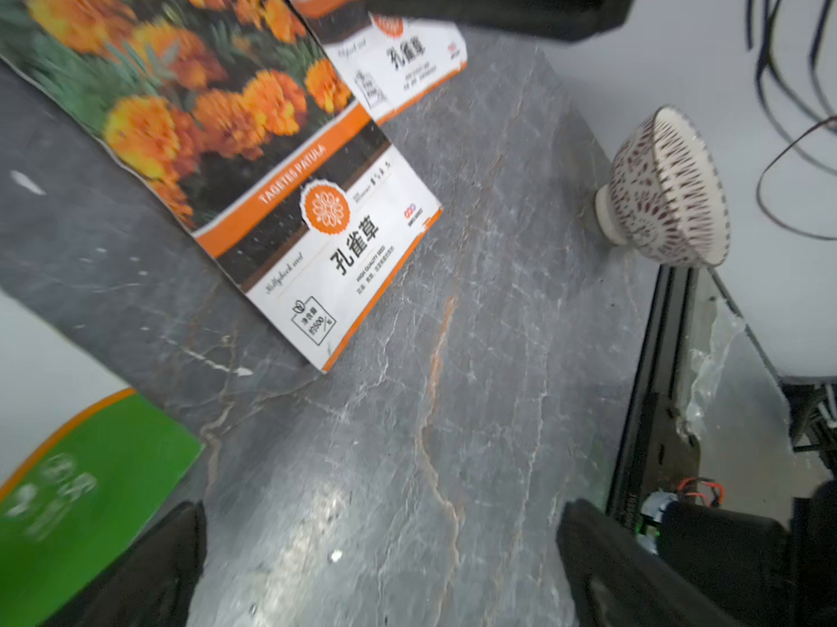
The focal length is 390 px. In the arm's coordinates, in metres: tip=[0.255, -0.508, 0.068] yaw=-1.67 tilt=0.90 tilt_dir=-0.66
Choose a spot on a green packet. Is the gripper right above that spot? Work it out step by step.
Green packet: pixel (7, 465)
Where the gripper would land: (287, 474)
Gap right in the image ≈ -0.082 m
Gap up in the image ≈ 0.010 m
Image right, in the arm's axes = (cos(yaw), sin(yaw)) = (cos(-1.67), sin(-1.67)) = (-0.099, -0.995)
Image up, in the arm's axes = (-sin(yaw), cos(yaw)) = (0.995, -0.099)
Move = gap right × image right + gap up × image up = -0.082 × (-0.099, -0.995) + 0.010 × (0.995, -0.099) = (0.018, 0.081) m
New position = tip + move = (0.255, -0.508) + (0.018, 0.081) = (0.273, -0.427) m
Length of the move = √(0.018² + 0.081²) = 0.083 m
Lined up (within 0.02 m)? 0.083 ≥ 0.02, so no
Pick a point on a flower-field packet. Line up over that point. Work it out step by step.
Flower-field packet: pixel (160, 38)
Where the gripper would land: (287, 474)
Gap right in the image ≈ -0.062 m
Gap up in the image ≈ 0.158 m
Image right, in the arm's axes = (cos(yaw), sin(yaw)) = (cos(-1.67), sin(-1.67)) = (-0.099, -0.995)
Image up, in the arm's axes = (-sin(yaw), cos(yaw)) = (0.995, -0.099)
Move = gap right × image right + gap up × image up = -0.062 × (-0.099, -0.995) + 0.158 × (0.995, -0.099) = (0.163, 0.046) m
New position = tip + move = (0.255, -0.508) + (0.163, 0.046) = (0.418, -0.462) m
Length of the move = √(0.163² + 0.046²) = 0.169 m
Lined up already (within 0.02 m)? 0.169 ≥ 0.02, so no
